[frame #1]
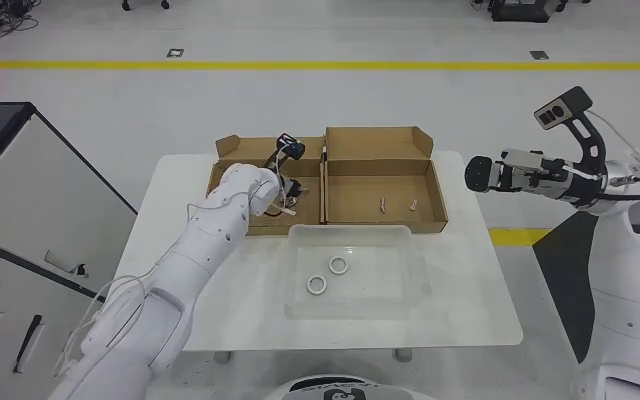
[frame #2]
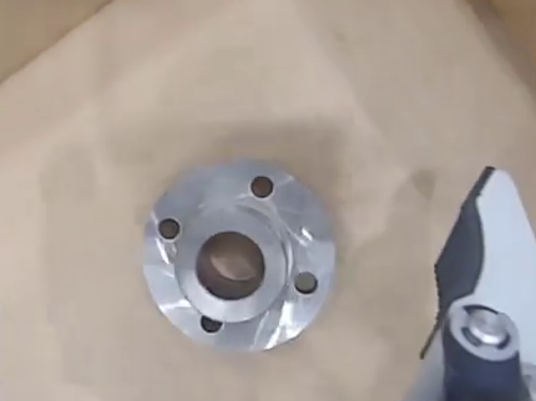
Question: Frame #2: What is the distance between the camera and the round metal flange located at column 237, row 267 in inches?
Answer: 6.3 inches

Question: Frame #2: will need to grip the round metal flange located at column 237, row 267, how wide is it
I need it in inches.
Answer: 2.2 inches

